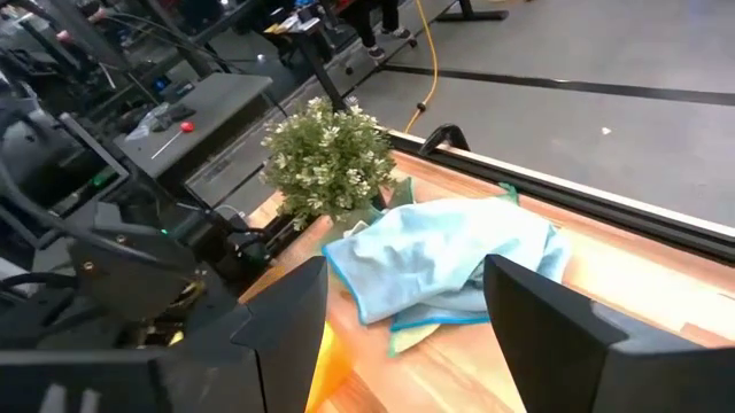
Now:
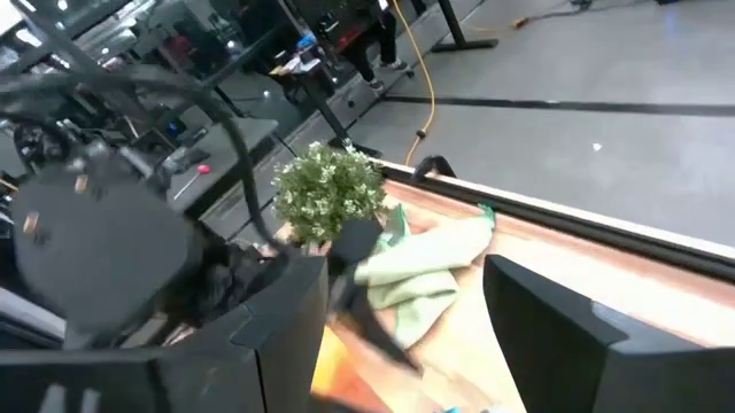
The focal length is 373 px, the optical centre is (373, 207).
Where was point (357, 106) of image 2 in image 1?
[355, 73]
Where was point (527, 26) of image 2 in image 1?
[538, 1]
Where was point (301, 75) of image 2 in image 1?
[298, 34]
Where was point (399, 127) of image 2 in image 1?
[398, 99]
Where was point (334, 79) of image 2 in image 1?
[332, 45]
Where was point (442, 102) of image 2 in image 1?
[445, 75]
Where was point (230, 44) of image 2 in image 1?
[224, 1]
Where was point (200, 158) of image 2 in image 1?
[184, 115]
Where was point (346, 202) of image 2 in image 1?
[349, 171]
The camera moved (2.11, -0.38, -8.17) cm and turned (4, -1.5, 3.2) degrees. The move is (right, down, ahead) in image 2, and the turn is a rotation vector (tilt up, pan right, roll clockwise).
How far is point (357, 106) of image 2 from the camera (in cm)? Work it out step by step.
Same point in image 1: (355, 73)
Lens distortion: small
Without the rotation = (355, 73) rotated by (-4, 1.5, -3.2) degrees = (359, 103)
Disparity in y = 103 − 106 = -3 px, too small to triangulate
Depth by eye ≈ 360.7 cm
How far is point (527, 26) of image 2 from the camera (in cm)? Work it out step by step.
Same point in image 1: (538, 1)
Lens distortion: small
Without the rotation = (538, 1) rotated by (-4, 1.5, -3.2) degrees = (533, 23)
Disparity in x = 533 − 527 = 6 px, too small to triangulate
Depth by eye ≈ 308.3 cm
